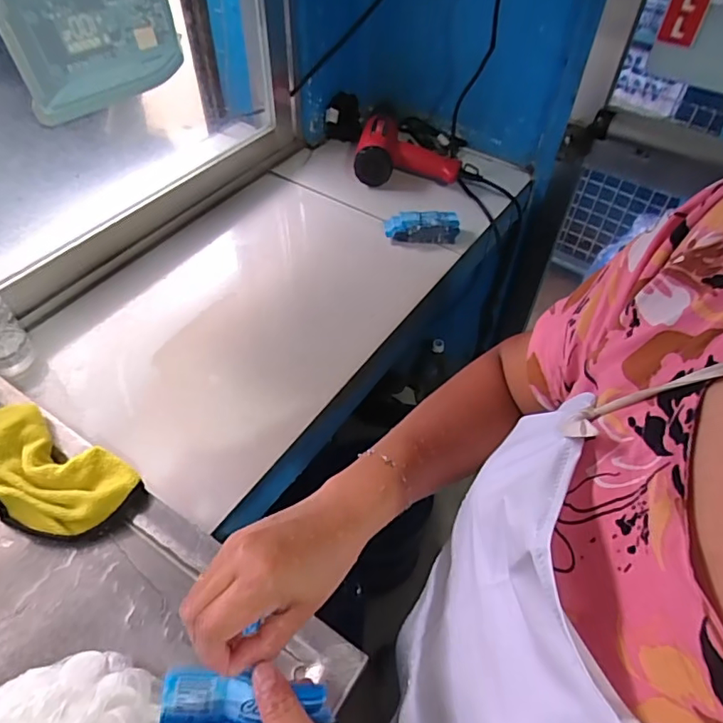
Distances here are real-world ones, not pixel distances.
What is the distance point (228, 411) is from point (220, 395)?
27mm

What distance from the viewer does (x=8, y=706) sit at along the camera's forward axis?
38.3cm

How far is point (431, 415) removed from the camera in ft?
1.406

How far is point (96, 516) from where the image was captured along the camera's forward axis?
53.1 cm

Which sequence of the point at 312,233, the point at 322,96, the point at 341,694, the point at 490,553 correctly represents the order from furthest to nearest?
1. the point at 322,96
2. the point at 312,233
3. the point at 341,694
4. the point at 490,553

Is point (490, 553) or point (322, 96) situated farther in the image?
point (322, 96)

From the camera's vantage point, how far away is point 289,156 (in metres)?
1.038

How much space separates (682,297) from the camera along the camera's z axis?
264 millimetres

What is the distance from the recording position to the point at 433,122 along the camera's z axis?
3.550 feet

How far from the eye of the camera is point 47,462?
0.562 meters

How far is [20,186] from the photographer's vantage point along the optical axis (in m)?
0.664

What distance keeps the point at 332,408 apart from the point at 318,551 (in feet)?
1.195

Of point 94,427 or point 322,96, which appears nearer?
point 94,427

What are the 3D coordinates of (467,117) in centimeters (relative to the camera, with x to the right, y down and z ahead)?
(20.2, -46.4, 100.7)

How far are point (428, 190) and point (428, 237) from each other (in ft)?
0.473

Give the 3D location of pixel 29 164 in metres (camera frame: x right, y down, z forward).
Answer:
(-0.417, -0.248, 0.665)

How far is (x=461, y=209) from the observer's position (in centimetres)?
92.7

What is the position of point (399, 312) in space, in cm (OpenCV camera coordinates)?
(5.8, -7.5, 80.3)

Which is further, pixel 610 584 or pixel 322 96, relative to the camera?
pixel 322 96

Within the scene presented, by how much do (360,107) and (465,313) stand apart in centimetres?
56.3

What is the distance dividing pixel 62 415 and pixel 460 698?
56.2 cm

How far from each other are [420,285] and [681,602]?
0.661m

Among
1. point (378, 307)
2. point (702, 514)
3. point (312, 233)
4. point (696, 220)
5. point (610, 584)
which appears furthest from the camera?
point (312, 233)
